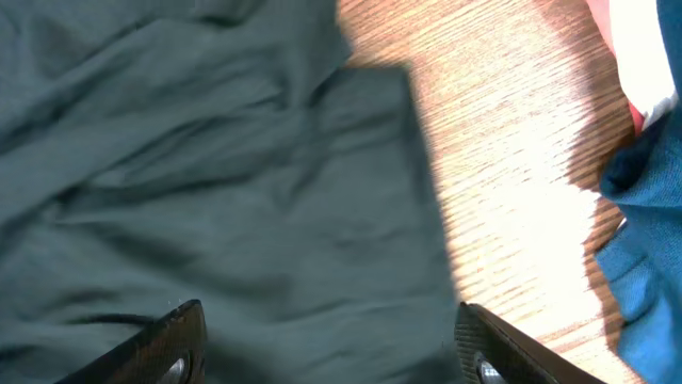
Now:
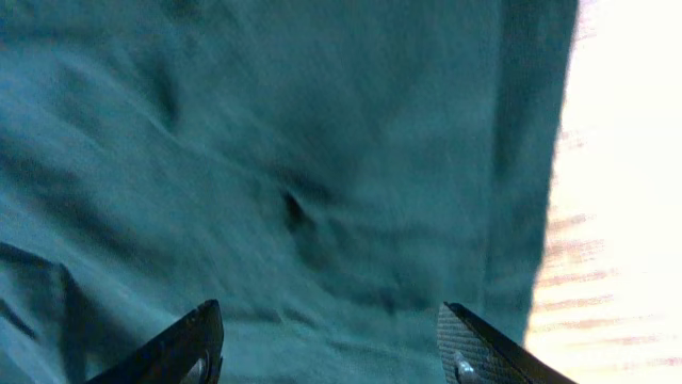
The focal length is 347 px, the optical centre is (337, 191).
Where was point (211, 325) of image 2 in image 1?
on the gripper
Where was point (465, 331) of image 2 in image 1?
on the gripper
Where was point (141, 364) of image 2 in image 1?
on the gripper
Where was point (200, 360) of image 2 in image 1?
on the gripper
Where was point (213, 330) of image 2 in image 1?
on the gripper
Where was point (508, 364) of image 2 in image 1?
on the gripper
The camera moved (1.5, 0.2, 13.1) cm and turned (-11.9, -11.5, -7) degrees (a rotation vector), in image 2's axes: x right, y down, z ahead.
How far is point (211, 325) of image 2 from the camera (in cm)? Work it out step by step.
In image 1: it moves with the camera, so can't triangulate
Depth by eye ≈ 8.5 cm
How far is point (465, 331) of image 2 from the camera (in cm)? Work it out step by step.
In image 1: it moves with the camera, so can't triangulate
Depth by eye ≈ 7.7 cm
